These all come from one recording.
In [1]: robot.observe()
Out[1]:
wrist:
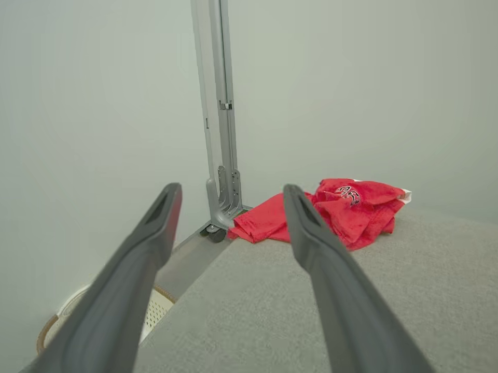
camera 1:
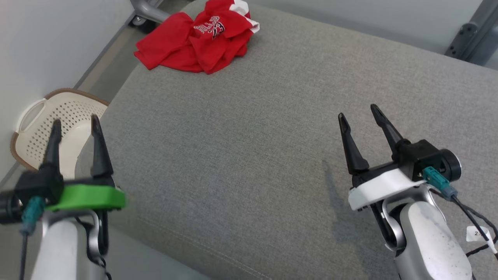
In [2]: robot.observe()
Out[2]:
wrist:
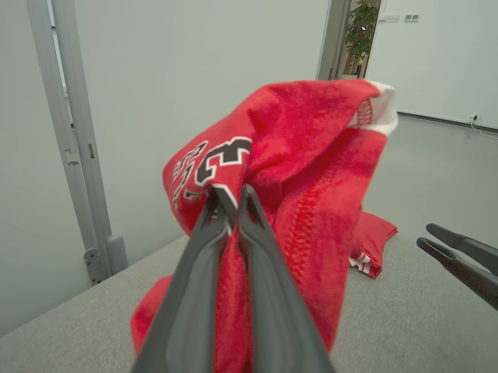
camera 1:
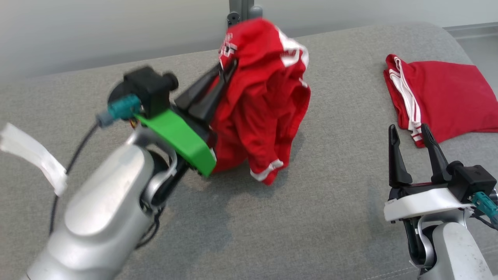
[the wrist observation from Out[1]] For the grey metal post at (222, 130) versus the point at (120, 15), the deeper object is the grey metal post at (222, 130).
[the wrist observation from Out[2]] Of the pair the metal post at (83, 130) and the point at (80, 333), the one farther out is the metal post at (83, 130).
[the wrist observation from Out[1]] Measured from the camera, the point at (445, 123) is 64.1 centimeters away.
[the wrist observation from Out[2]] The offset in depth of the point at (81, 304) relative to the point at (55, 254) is -19.1 centimeters.
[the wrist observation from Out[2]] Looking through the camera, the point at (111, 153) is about 57.7 centimeters away.
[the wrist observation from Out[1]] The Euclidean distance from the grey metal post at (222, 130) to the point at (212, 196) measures 25.1 centimeters.
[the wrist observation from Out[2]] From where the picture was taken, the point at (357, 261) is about 45.0 centimeters away.
